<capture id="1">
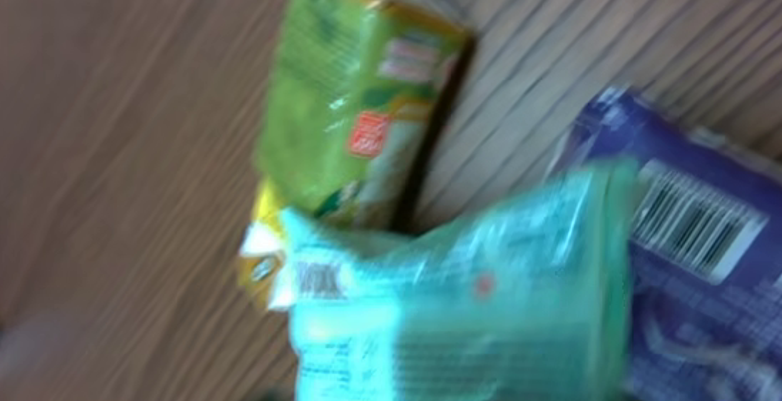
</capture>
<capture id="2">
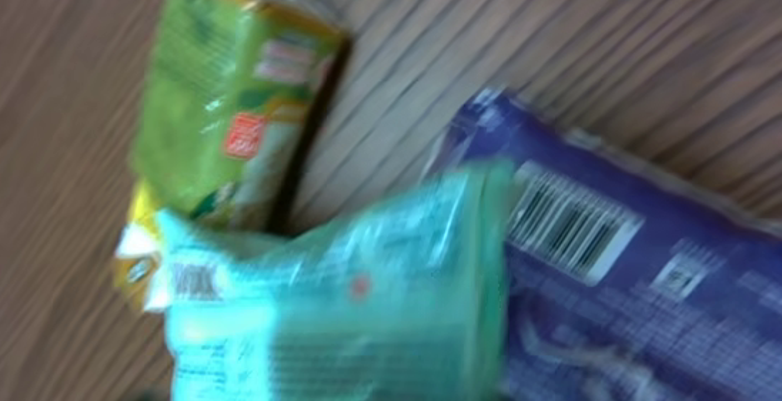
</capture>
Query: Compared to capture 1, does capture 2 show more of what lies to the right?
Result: Yes
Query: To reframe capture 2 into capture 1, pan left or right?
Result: Left
